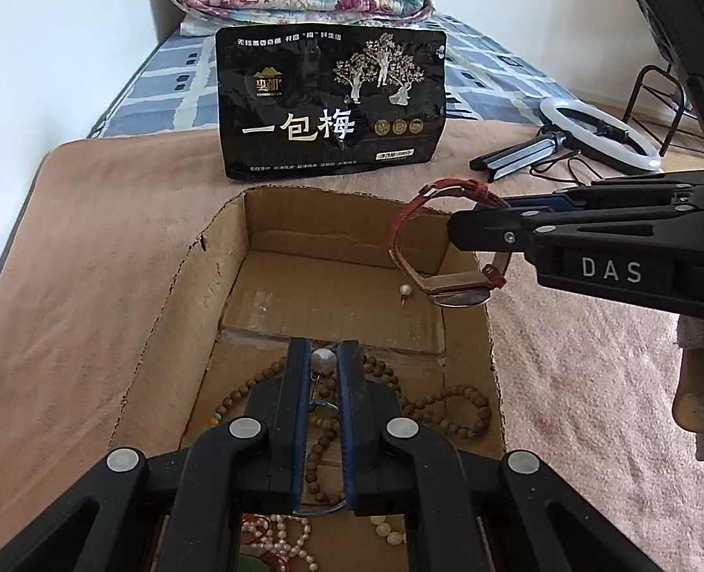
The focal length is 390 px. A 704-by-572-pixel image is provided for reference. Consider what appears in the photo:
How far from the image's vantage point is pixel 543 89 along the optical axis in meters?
0.752

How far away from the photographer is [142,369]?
0.559 feet

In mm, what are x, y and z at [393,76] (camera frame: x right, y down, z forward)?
(45, -208, 354)

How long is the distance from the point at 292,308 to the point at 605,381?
25.1cm

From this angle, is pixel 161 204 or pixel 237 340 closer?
pixel 237 340

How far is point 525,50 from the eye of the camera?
1462 mm

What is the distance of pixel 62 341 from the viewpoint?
232mm

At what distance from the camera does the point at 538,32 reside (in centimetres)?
139.3

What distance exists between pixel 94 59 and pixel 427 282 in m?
0.630

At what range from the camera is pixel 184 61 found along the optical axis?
0.672 meters

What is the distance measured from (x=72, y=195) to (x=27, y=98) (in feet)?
0.462

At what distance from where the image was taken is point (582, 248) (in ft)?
0.323

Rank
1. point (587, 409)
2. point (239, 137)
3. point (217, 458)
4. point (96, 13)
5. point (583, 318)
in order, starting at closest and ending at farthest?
point (217, 458) < point (587, 409) < point (583, 318) < point (239, 137) < point (96, 13)

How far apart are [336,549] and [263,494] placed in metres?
0.149

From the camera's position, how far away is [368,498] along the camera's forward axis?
6.6cm

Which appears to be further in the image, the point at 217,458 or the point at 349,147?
the point at 349,147

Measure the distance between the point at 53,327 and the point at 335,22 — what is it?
3.307 ft

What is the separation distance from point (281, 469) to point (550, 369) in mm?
257

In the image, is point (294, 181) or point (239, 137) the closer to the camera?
point (239, 137)

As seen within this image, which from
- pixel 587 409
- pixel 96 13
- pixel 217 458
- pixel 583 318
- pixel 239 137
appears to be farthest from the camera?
pixel 96 13

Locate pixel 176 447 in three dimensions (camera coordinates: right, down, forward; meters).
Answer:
(-0.097, 0.095, 0.196)

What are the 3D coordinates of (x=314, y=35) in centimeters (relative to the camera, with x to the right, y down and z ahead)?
(-3.0, -22.4, 30.3)

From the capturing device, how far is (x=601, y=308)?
12.18 inches
